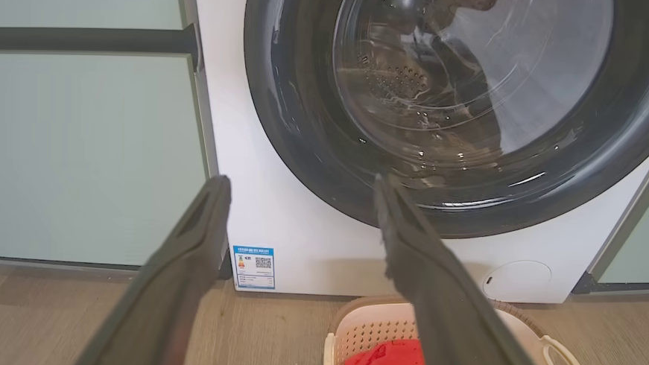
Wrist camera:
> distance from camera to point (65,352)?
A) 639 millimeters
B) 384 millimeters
A
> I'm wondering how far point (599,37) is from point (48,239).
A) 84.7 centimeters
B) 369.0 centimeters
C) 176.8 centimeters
A
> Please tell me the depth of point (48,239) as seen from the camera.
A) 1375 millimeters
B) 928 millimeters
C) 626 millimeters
C
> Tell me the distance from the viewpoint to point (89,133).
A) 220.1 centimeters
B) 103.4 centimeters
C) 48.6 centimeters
C
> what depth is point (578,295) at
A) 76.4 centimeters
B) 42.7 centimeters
A
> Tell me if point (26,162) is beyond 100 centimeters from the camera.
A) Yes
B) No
B
